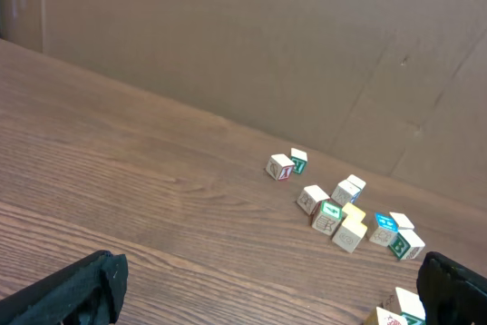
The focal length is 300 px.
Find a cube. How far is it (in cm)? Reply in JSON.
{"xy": [406, 246], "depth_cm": 40.2}
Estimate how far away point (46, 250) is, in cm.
25.1
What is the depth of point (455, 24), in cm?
51.1
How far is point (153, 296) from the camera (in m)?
0.25
